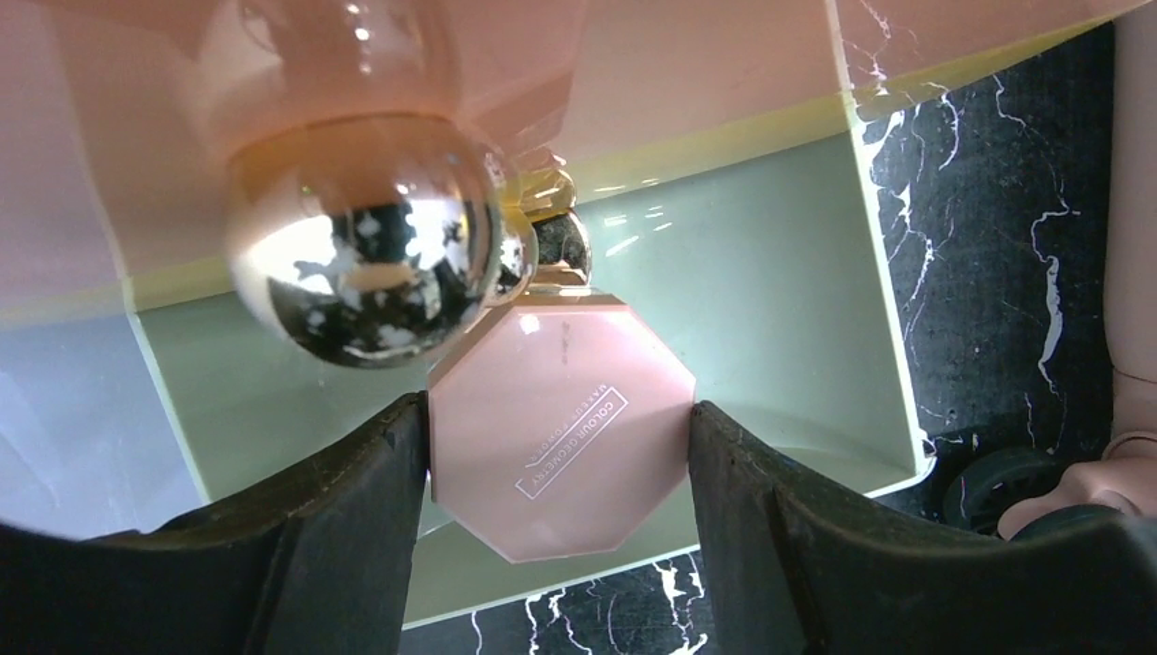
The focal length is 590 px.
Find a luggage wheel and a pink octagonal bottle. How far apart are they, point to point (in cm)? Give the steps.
Luggage wheel: pixel (1003, 478), depth ≈ 25.1 cm
Pink octagonal bottle: pixel (560, 425), depth ≈ 13.2 cm
Difference in the image plane ≈ 19.4 cm
Depth difference = 25.1 − 13.2 = 11.9 cm
Straight-line distance = √(difference in the image plane² + depth difference²) = √(19.4² + 11.9²) = 22.8 cm
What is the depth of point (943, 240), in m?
0.259
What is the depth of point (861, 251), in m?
0.172
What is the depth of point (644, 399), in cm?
13.3
